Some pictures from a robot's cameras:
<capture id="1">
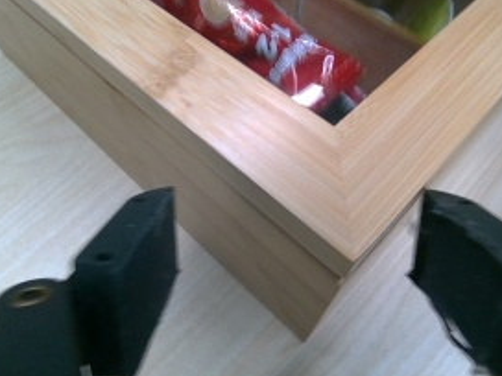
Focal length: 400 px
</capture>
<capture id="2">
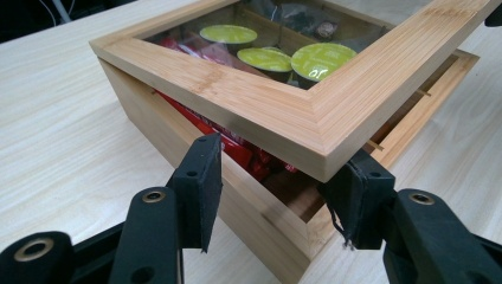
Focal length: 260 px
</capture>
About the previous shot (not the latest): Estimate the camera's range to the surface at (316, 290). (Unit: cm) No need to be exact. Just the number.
10

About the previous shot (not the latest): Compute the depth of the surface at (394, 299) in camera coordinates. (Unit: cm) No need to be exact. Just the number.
16

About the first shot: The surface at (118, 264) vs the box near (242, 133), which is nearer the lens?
surface at (118, 264)

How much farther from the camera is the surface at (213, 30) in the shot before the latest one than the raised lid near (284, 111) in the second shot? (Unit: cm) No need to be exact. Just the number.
4

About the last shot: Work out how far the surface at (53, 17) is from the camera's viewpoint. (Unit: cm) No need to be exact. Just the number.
167

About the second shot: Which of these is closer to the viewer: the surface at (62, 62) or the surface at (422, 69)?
surface at (422, 69)

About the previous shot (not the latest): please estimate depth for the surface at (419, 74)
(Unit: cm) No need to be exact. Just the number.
10

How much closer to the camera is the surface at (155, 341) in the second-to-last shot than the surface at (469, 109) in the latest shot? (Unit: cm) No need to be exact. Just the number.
12

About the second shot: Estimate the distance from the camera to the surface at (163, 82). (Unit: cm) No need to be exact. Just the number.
13

